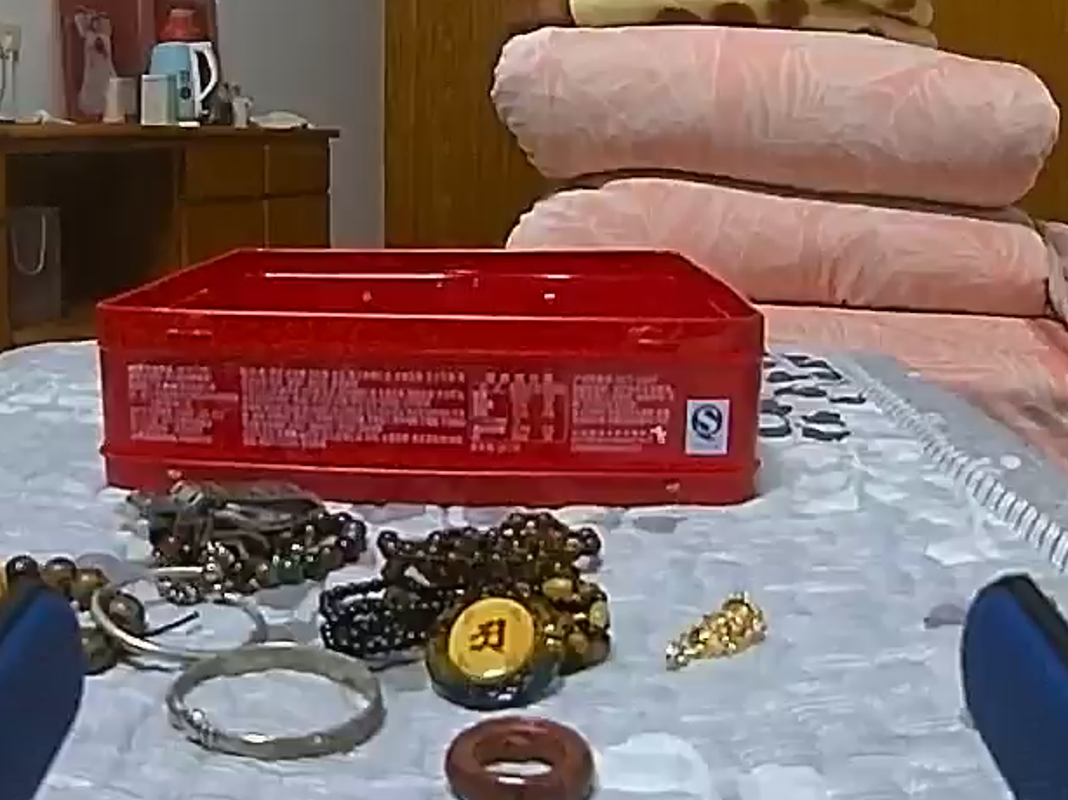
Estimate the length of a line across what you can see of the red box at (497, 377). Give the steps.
Real size ≈ 23.5 cm
Opposite edges: (103, 376), (758, 378)
Apparent size = √((758 − 103)² + (378 − 376)²) = 655 px
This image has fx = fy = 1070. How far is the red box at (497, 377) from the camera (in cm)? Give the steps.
Depth = focal length × real size ÷ apparent size = 1070 × 23.5 ÷ 655 = 38.4 cm
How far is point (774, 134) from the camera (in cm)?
112.4
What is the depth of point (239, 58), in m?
3.449
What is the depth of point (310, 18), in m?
3.858
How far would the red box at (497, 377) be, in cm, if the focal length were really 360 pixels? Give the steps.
Depth = focal length × real size ÷ apparent size = 360 × 23.5 ÷ 655 = 12.9 cm
